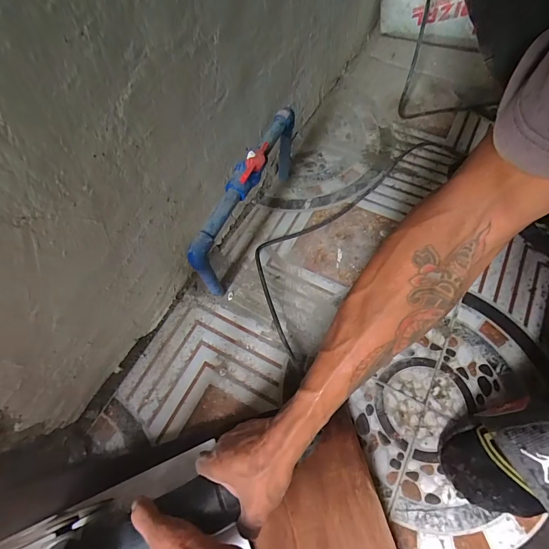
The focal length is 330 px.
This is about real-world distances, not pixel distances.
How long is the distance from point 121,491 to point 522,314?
61.1cm

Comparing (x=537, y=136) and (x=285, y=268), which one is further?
(x=285, y=268)

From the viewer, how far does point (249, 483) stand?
315 millimetres

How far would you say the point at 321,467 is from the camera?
1.365 feet

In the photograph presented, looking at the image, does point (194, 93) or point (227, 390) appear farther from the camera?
point (227, 390)

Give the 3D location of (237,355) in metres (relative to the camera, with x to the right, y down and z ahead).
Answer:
(-0.056, 0.123, 0.510)

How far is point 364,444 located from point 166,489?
0.834 feet

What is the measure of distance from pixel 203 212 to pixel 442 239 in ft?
1.221

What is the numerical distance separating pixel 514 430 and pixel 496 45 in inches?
16.25

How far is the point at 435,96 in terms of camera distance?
72.3 cm

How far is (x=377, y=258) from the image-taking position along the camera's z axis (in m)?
0.288

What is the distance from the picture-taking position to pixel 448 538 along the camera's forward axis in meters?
0.396

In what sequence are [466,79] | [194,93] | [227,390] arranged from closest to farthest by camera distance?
[194,93] < [227,390] < [466,79]

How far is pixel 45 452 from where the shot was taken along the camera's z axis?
0.445m

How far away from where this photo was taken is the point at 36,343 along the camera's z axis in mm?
348

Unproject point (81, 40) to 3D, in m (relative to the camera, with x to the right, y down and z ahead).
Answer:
(-0.151, -0.184, 0.263)

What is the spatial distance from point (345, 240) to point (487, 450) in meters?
0.354

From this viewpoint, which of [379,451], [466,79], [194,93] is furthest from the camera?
[466,79]

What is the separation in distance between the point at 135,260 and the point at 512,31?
1.527 ft

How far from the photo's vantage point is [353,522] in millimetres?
394

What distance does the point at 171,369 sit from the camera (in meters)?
0.506

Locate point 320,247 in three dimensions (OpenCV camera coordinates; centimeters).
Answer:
(8.1, -4.7, 58.4)

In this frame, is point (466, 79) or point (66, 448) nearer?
point (66, 448)
